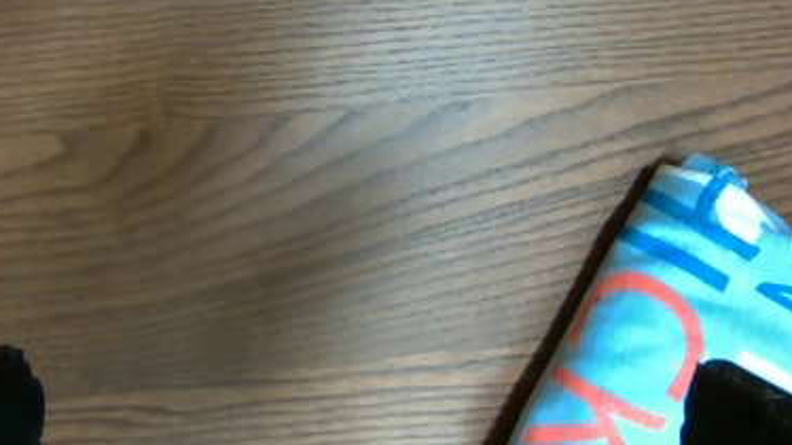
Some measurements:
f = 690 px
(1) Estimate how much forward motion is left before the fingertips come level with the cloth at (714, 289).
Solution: The cloth at (714, 289): 16.6cm.
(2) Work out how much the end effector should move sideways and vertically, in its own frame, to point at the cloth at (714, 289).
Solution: Move the gripper 15.2cm right and 11.4cm down.
